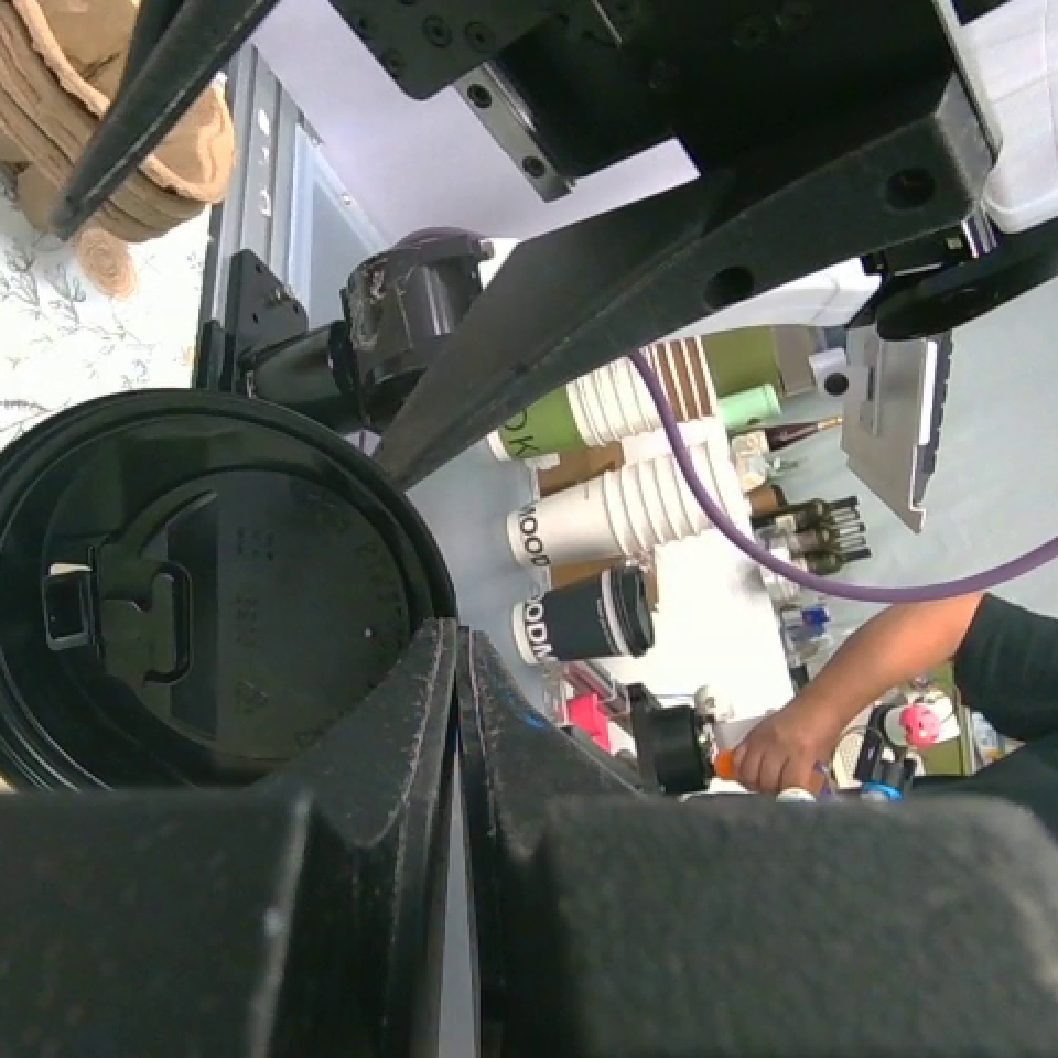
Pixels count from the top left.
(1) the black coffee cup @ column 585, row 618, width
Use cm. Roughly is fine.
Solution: 7 centimeters
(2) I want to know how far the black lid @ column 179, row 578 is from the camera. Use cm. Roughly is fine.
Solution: 16 centimeters
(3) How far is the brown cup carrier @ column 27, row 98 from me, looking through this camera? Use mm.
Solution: 300 millimeters
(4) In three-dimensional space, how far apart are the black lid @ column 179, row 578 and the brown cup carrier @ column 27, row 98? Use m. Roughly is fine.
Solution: 0.24 meters
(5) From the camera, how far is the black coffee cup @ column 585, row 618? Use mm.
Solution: 789 millimeters
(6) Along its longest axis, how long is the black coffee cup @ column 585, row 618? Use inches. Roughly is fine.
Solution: 5 inches
